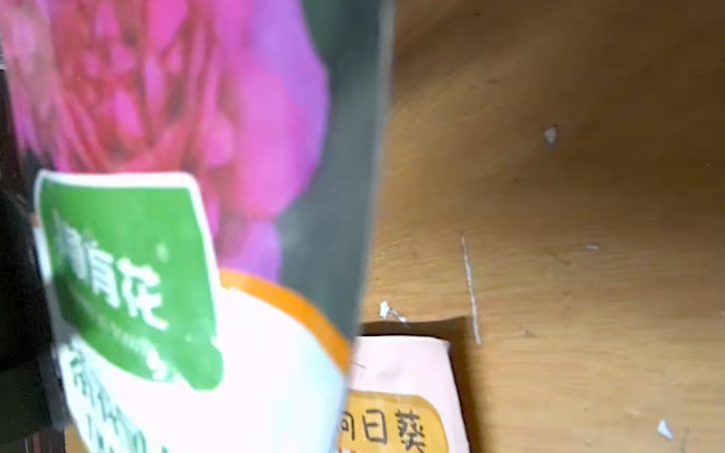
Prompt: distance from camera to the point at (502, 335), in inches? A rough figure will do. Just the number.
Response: 8

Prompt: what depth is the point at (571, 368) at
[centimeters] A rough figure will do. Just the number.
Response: 18

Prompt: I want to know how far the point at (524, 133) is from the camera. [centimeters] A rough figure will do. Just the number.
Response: 18

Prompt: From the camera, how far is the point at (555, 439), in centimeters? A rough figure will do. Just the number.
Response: 18

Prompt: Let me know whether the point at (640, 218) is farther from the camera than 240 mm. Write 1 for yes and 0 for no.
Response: 0

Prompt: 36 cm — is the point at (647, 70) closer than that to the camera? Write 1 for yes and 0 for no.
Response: 1

